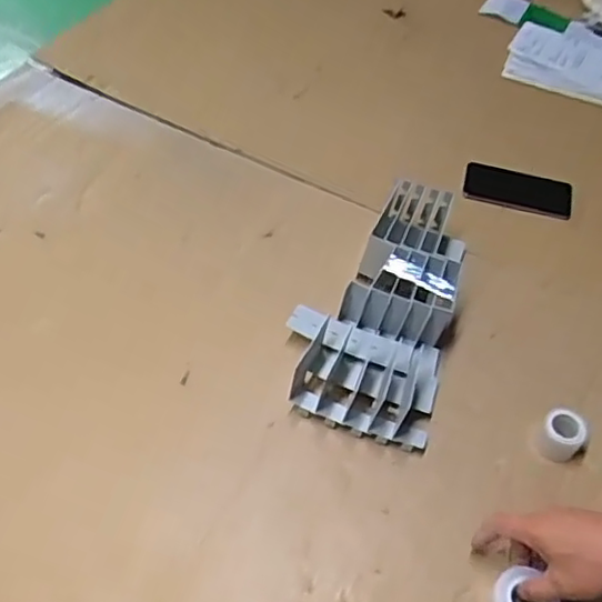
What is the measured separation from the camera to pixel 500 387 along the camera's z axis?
0.829 metres

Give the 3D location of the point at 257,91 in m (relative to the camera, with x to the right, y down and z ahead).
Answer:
(-0.099, -0.475, 1.588)

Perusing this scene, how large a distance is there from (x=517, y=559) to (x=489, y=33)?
101.6cm

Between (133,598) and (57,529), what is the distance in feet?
0.357

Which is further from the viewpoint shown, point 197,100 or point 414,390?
point 197,100

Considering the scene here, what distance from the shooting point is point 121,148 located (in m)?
1.020

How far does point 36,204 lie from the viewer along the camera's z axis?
950mm

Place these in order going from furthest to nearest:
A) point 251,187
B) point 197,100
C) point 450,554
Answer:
1. point 197,100
2. point 251,187
3. point 450,554

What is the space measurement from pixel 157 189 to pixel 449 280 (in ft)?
1.443

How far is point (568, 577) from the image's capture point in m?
0.562

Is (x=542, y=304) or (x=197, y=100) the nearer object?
(x=542, y=304)

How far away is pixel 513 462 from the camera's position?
2.396 ft

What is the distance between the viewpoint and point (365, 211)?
38.56 inches

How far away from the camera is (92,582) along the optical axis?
654 mm

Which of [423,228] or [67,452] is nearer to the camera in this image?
[67,452]

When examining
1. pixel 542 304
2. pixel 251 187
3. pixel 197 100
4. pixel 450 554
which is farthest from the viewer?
pixel 197 100

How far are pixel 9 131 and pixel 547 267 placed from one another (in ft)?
2.545

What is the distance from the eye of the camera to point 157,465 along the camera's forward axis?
736 mm

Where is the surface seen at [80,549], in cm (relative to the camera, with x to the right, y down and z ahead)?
(-21.6, 24.4, 67.5)

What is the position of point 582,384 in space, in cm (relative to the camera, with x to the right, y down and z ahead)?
(35.4, 10.5, 85.6)

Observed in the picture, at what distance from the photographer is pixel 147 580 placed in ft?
2.155

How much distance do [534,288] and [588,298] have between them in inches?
2.77

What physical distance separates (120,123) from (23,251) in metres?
0.257
